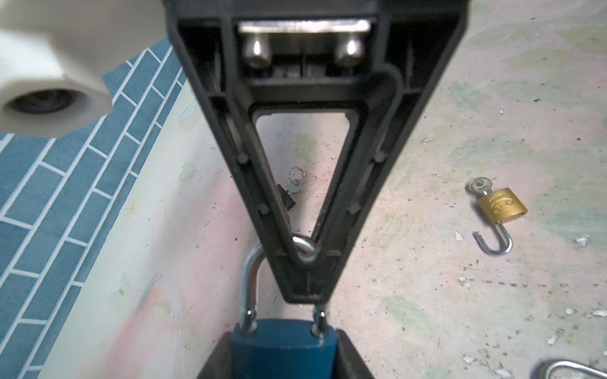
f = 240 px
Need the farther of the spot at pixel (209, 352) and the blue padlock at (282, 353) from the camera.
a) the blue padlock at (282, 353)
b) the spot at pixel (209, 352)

b

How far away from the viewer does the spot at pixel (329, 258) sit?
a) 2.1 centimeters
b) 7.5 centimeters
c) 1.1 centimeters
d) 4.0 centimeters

b

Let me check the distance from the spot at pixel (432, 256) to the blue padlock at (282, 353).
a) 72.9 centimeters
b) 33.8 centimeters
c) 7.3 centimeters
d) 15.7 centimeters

d

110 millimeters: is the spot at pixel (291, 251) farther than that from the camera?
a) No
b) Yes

a

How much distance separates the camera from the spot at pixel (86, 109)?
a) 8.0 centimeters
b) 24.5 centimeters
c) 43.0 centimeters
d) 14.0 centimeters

a

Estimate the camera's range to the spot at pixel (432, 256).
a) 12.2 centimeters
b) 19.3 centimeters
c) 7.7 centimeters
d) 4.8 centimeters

b

